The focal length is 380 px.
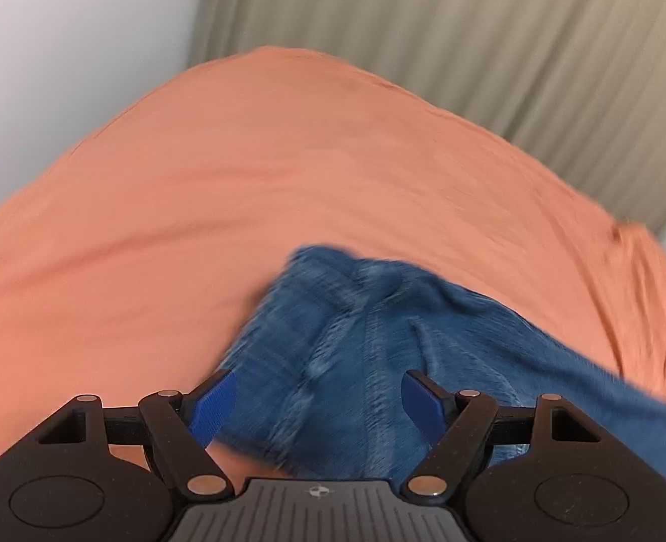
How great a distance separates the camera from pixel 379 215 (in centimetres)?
42.4

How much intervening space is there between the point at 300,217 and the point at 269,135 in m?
0.148

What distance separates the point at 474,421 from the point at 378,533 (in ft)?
0.147

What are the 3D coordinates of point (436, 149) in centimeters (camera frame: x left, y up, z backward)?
(-18.4, 21.8, -63.7)

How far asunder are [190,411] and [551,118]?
5.382 feet

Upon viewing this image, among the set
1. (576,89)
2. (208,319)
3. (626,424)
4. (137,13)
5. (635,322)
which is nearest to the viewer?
(208,319)

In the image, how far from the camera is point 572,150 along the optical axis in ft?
4.381

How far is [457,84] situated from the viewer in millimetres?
1262

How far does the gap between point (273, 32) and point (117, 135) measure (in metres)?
1.135

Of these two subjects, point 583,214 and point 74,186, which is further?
point 583,214

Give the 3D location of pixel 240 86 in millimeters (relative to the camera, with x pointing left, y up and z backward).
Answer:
(138, 280, -514)

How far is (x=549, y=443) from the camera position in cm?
6.7

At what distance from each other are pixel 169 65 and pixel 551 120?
4.859ft

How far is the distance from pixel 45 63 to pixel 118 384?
85.9cm

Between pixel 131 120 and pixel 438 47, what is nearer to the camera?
pixel 131 120

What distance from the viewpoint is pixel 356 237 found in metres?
0.380

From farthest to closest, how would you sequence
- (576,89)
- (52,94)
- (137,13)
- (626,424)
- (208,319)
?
(576,89)
(137,13)
(52,94)
(626,424)
(208,319)

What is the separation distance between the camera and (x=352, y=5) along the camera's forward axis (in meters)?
1.111

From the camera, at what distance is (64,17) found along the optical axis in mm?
556

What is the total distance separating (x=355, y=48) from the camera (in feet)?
4.007

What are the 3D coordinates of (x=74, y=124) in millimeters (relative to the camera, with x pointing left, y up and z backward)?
(695, 408, -798)

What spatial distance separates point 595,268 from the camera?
1.960 ft
